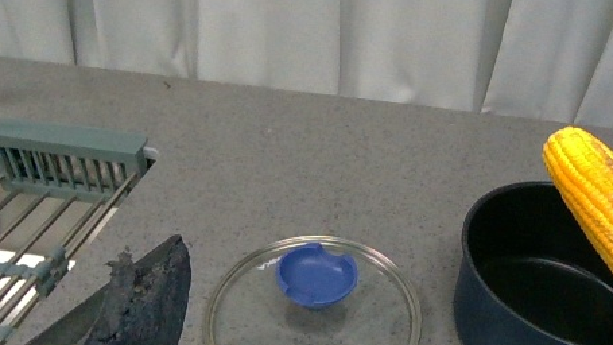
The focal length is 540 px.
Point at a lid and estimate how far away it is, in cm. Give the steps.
Position in the image: (314, 326)
Endpoints: (204, 327), (421, 327)
Size in the image = 421 - 204 = 217 px
Real size ≈ 16.5 cm
Distance from the camera = focal length · real size / size in the image = 540 · 16.5 / 217 = 41.1 cm
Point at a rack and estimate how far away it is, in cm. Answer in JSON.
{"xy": [11, 217], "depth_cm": 59.9}
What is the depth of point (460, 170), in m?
0.61
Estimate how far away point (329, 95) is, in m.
0.74
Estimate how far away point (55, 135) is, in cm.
62.0
